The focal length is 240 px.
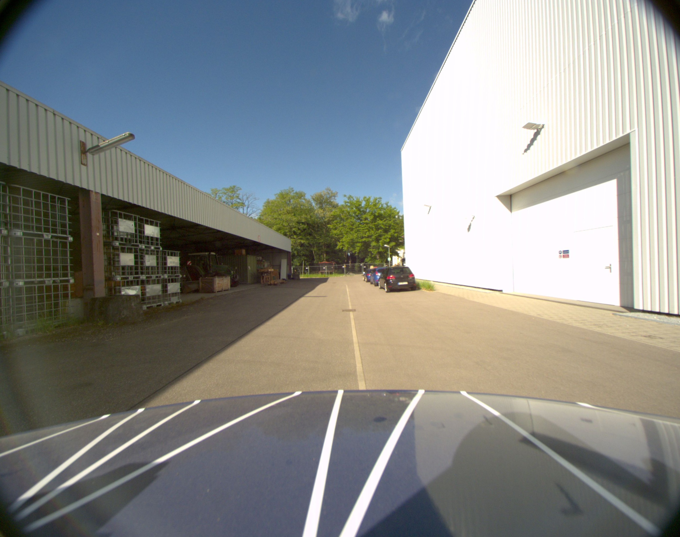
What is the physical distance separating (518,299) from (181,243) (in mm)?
29495

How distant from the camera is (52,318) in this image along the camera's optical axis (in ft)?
20.4

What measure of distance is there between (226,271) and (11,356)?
14.7 m

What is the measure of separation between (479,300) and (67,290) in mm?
14702

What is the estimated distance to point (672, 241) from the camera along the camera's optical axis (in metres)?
4.99

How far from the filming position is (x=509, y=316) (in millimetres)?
6851

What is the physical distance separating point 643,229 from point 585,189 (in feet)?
8.43

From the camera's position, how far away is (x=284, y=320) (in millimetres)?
7700

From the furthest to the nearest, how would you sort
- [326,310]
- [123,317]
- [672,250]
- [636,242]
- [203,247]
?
[203,247], [326,310], [123,317], [636,242], [672,250]

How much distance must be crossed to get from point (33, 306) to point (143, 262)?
2895mm

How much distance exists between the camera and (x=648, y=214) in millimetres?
5386

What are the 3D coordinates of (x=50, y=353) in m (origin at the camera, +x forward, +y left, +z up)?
(4.91, 5.97, -1.68)

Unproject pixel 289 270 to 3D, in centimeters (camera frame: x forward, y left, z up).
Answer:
(3320, 724, 5)

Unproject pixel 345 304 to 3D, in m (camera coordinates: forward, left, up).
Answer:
(11.09, -0.18, -1.56)

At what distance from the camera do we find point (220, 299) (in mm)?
12999

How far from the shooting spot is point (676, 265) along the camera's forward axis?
16.3 ft

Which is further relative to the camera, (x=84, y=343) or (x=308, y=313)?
(x=308, y=313)

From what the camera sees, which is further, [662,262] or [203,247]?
[203,247]

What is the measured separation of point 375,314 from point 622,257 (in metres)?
7.02

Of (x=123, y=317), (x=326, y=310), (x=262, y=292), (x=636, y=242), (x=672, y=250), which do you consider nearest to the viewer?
(x=672, y=250)

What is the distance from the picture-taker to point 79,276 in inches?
327

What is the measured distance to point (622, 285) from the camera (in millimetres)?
6516

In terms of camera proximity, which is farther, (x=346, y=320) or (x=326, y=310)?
(x=326, y=310)
